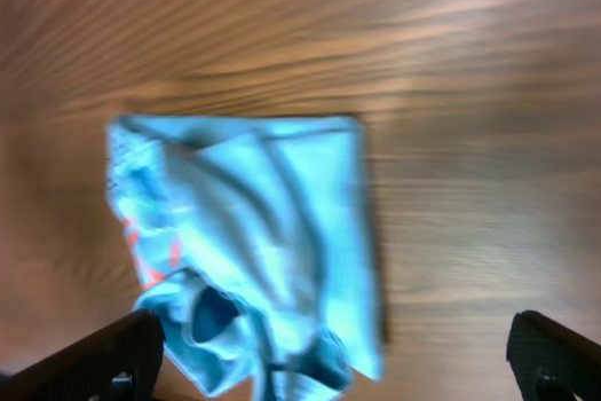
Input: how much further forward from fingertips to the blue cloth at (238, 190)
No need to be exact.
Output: 5 in
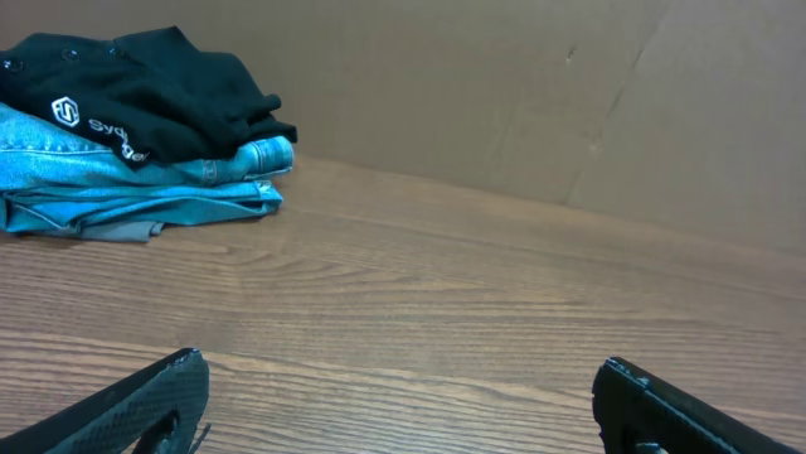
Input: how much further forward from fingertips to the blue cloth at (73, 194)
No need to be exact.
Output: 9 in
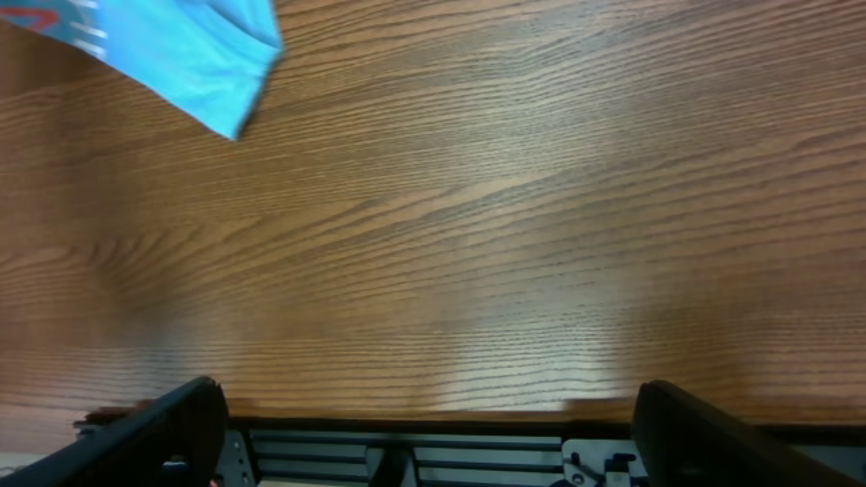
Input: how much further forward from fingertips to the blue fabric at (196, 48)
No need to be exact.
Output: 13 in
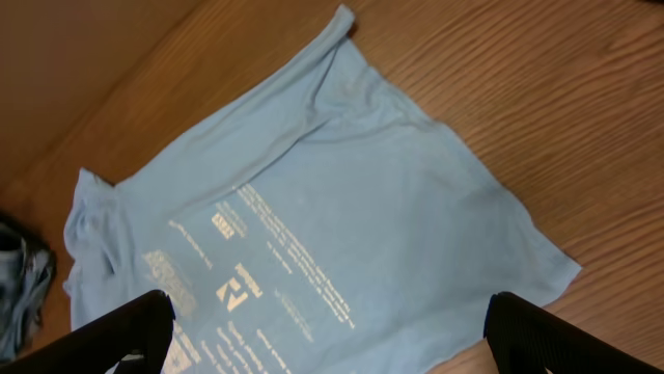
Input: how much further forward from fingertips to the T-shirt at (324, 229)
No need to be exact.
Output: 13 in
